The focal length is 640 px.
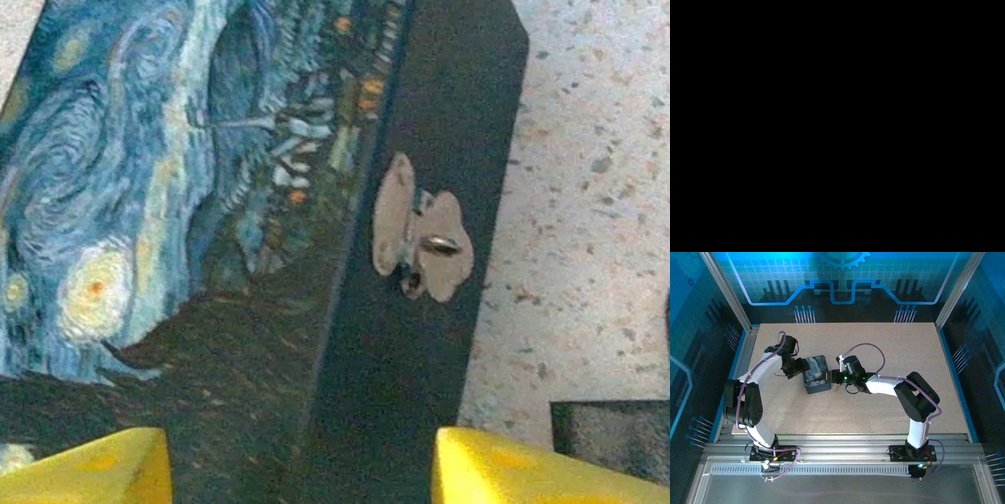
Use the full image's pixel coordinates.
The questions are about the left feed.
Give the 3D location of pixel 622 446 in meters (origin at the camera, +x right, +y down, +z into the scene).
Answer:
(0.056, 0.038, 0.130)

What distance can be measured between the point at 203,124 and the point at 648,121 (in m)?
0.111

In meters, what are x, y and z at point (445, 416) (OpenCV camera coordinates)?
(0.026, 0.039, 0.156)

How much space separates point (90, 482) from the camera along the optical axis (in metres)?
0.074

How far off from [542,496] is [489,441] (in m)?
0.014

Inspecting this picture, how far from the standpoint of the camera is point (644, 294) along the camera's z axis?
15.2 centimetres

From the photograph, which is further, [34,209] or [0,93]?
[0,93]

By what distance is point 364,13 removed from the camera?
0.119m

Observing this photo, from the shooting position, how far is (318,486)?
10.5cm

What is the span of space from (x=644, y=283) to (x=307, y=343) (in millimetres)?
91

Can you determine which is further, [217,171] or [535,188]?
[535,188]

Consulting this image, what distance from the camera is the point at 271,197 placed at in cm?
11.7

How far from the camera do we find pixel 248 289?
0.373ft

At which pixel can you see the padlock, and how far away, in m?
(641, 442), 0.129 m

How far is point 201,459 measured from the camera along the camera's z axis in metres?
0.108

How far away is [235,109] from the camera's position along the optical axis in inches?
5.06

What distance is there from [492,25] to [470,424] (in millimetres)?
98

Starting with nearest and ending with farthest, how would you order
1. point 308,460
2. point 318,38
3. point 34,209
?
point 308,460 → point 318,38 → point 34,209
